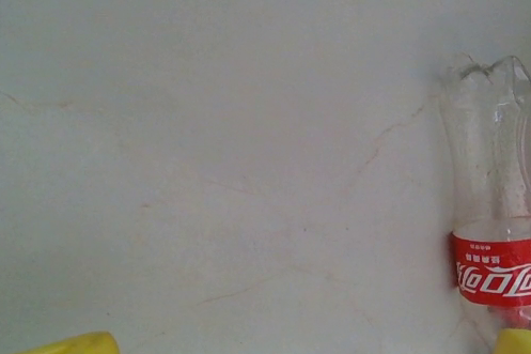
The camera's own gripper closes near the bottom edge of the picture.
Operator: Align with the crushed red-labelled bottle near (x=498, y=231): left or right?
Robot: Right
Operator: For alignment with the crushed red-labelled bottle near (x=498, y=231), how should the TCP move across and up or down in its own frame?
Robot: 128 millimeters right, then 68 millimeters down
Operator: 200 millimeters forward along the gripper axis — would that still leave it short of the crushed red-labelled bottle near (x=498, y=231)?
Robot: No
